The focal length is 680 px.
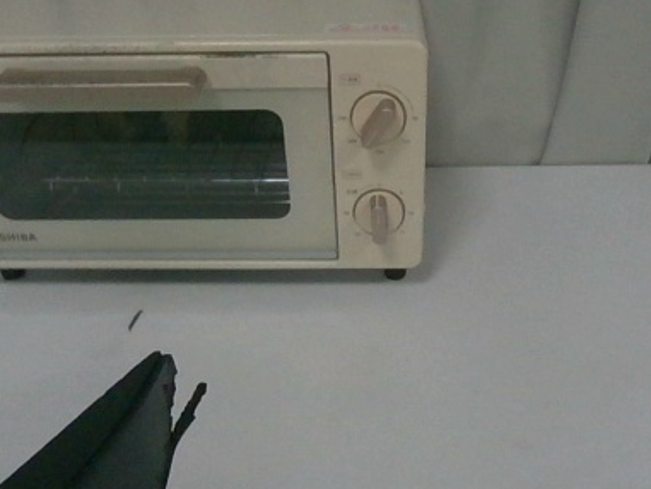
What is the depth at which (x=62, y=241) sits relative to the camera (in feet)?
1.643

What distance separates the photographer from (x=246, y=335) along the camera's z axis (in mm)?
494

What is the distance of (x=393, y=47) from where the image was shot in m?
0.402

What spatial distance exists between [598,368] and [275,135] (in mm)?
267

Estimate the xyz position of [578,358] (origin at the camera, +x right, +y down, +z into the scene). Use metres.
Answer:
(0.175, 0.079, 0.465)

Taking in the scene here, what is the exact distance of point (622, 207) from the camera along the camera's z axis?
0.644 m

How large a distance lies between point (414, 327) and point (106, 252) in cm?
23.0

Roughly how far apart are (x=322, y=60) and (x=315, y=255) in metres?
0.146

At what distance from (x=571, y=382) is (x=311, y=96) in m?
0.252

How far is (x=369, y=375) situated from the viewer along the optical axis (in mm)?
462

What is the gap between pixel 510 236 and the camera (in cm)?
60.3

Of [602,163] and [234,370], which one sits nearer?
[234,370]

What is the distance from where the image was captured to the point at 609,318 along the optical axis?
0.500 metres

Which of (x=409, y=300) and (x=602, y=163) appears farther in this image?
(x=602, y=163)

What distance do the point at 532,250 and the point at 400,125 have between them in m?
0.219

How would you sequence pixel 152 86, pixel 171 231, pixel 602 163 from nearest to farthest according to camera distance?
pixel 152 86
pixel 171 231
pixel 602 163

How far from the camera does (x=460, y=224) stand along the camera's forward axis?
623 millimetres

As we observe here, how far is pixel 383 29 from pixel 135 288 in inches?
10.82

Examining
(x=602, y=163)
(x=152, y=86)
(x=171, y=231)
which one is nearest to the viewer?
(x=152, y=86)

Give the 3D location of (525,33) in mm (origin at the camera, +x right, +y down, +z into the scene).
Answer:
(172, -182, 566)

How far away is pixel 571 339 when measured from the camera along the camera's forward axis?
48.0cm

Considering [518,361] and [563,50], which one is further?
[563,50]

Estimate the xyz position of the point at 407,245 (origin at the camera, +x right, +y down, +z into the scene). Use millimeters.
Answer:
(59, 0, 488)
